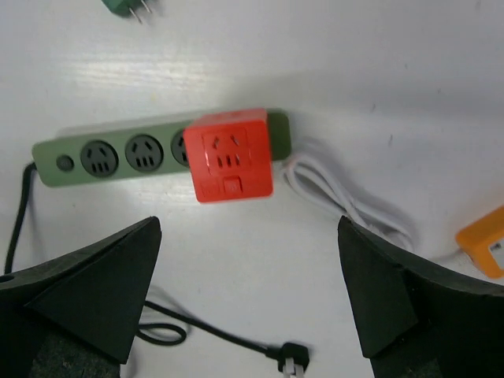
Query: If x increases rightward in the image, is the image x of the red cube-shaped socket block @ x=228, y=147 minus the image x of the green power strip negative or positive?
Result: positive
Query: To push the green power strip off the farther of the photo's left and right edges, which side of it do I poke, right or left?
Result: left
